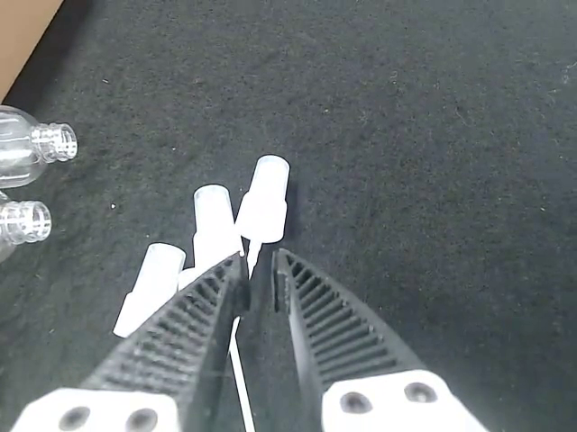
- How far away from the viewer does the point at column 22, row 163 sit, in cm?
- Its depth is about 20.6 cm.
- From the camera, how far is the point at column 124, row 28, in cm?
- 28.4 cm from the camera.
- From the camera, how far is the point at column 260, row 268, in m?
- Somewhere near 0.199 m.
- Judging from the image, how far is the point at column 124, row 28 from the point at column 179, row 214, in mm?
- Best guess: 157 mm.
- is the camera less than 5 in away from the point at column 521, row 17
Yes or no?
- No.
